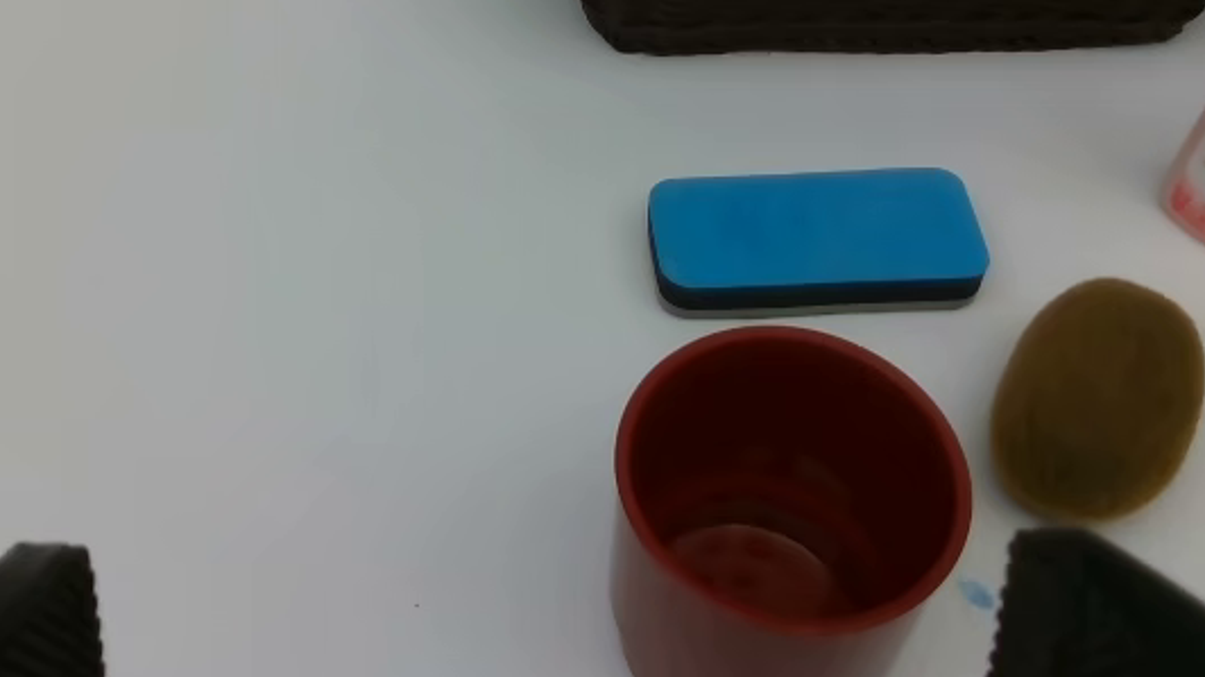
(1) Which is the more distant of the pink bottle at (1192, 186) and the kiwi? Use a full sentence.
Solution: Between the pink bottle at (1192, 186) and the kiwi, the greater distance from the camera belongs to the pink bottle.
(2) Out of the cup and the blue eraser, which one is the farther away? Use a full sentence.
Solution: Measured from the camera, the farther of the cup and the blue eraser is the blue eraser.
(3) Estimate the physical length of the blue eraser from the picture. Use a full sentence.
Solution: The physical length of the blue eraser comes to roughly 114 mm.
